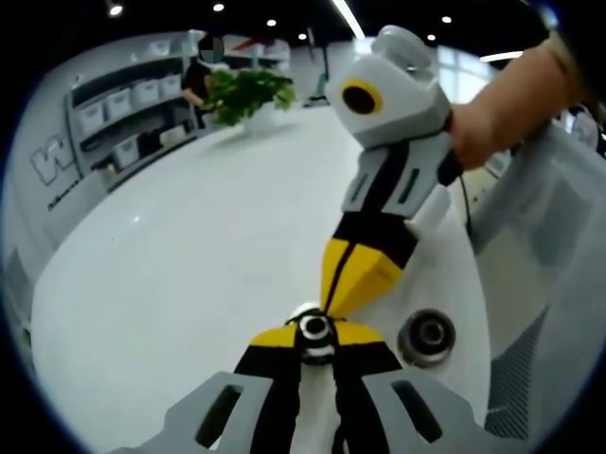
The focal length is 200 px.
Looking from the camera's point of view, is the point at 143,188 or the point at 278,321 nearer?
the point at 278,321

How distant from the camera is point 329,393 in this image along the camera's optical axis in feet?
0.326

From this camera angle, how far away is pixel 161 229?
0.876ft

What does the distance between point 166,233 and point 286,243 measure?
20.5 cm

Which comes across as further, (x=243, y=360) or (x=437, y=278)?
(x=437, y=278)

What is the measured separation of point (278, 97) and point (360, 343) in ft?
2.443

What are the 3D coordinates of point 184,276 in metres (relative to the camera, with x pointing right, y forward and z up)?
(-0.140, 0.187, -0.049)

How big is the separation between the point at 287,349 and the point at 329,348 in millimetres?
41

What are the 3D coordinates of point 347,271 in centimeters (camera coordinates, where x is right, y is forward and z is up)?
(2.2, 11.9, -2.4)

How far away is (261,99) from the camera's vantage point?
1.917ft

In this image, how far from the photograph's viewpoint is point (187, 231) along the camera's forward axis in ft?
0.830

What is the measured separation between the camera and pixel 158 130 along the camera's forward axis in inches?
59.01

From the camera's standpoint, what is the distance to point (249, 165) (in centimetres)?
42.6

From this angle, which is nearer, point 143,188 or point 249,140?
point 143,188

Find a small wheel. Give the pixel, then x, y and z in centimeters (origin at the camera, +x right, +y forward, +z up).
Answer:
(315,333), at (0.3, 11.8, -6.5)

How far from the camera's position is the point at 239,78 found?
532 millimetres

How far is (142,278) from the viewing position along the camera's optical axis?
0.186 m

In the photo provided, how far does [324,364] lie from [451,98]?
17.836 feet
